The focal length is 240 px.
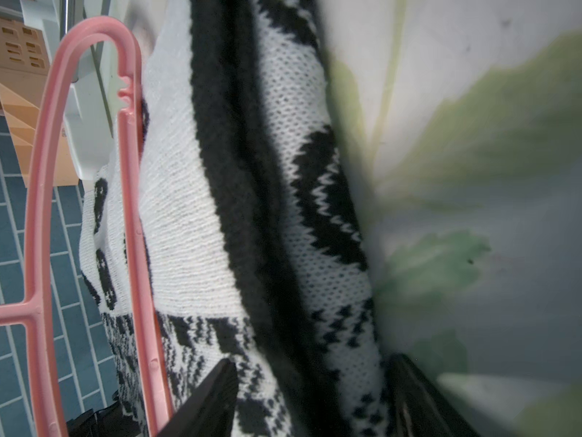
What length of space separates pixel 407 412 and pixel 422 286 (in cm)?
3.4

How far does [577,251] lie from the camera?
0.052m

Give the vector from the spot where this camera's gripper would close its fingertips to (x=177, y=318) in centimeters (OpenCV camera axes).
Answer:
(-7.0, -0.1, 4.7)

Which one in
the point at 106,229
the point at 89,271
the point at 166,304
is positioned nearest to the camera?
the point at 166,304

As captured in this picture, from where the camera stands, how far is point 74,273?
65.4 centimetres

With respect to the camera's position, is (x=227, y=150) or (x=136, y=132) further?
(x=136, y=132)

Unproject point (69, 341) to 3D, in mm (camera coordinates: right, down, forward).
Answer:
(-540, 282, 629)

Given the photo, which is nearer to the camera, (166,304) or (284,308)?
(284,308)

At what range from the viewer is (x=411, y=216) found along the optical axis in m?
0.078

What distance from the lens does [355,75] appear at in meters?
0.085

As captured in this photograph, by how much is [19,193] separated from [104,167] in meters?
0.544

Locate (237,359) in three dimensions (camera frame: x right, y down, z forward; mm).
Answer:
(-21, 53, 98)

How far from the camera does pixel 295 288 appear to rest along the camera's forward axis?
0.270 feet

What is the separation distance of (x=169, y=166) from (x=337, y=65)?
0.085 meters

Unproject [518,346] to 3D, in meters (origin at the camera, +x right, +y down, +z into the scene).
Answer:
(0.062, 0.033, 0.062)

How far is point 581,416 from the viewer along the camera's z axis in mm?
54

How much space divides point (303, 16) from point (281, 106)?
29mm

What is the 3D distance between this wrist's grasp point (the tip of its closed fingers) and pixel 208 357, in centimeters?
5.3

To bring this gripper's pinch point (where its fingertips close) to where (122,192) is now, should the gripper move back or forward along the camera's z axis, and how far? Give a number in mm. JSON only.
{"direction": "forward", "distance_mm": 89}

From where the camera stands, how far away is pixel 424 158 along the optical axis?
0.073 meters

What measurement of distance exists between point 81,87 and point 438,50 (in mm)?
409

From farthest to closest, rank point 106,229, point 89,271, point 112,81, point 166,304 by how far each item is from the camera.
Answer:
point 89,271, point 112,81, point 106,229, point 166,304

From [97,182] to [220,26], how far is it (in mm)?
284

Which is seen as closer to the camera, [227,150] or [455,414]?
[455,414]

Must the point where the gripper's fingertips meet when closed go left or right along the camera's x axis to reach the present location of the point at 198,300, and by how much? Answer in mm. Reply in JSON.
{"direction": "left", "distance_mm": 50}

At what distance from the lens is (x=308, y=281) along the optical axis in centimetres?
8.1

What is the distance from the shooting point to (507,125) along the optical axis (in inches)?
2.29
